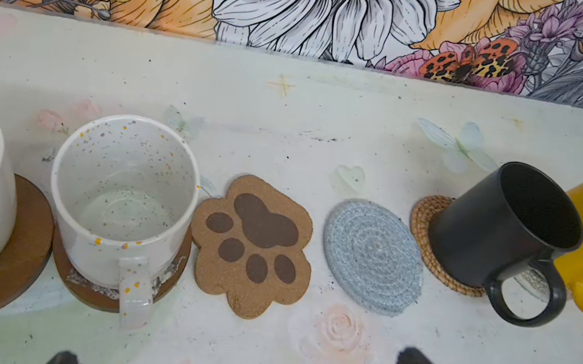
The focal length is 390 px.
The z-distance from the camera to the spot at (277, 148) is 431mm.
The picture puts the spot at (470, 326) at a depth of 412mm.
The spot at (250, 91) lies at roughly 459mm from the camera.
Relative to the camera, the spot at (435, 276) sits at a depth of 424mm.
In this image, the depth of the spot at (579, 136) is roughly 679mm.
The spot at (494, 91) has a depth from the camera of 706mm.
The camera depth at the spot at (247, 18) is 491mm.
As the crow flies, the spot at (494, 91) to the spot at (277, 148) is 465mm.
